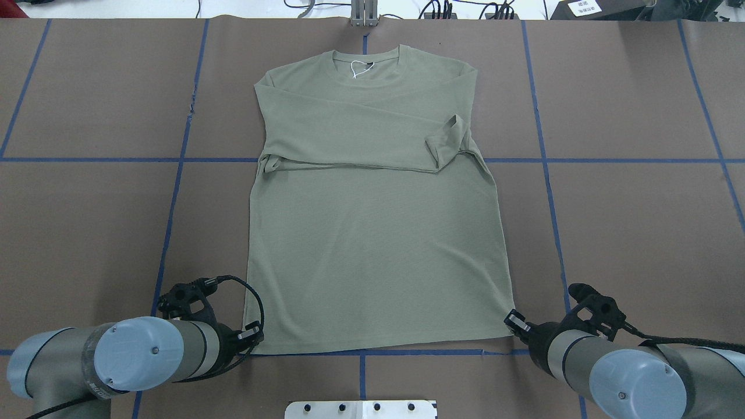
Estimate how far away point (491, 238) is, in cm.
83.1
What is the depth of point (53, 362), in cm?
44.9
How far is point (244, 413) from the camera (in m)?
0.72
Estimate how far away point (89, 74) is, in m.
0.97
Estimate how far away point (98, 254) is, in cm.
81.8
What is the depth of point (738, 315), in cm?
79.1
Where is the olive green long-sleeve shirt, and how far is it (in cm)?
(400, 240), 83.5 cm
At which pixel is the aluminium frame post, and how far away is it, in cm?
(364, 13), 98.9 cm
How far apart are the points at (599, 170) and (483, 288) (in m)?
0.39
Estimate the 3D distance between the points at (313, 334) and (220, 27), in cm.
78.5
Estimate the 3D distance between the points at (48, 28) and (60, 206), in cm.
50.7
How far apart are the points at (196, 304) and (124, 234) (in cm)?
21.5
